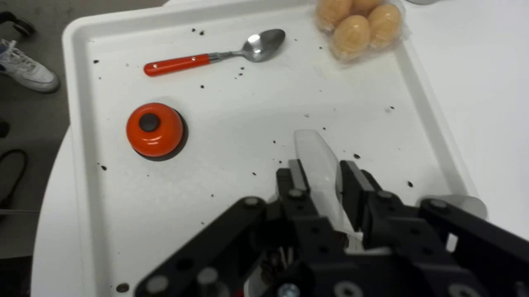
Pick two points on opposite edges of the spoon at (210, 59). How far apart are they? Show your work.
Actual span ≈ 16.9 cm
Edges: (159, 74), (283, 40)
Apparent span = √((283 − 159)² + (74 − 40)²) = 129 px
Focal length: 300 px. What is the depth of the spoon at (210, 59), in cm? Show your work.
Distance = focal length × actual span / apparent span = 300 × 16.9 / 129 = 39.3 cm
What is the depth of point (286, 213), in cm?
11.6
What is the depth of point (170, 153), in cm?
36.4
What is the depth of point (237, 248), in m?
0.103
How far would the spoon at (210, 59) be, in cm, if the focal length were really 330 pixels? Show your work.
Distance = focal length × actual span / apparent span = 330 × 16.9 / 129 = 43.2 cm
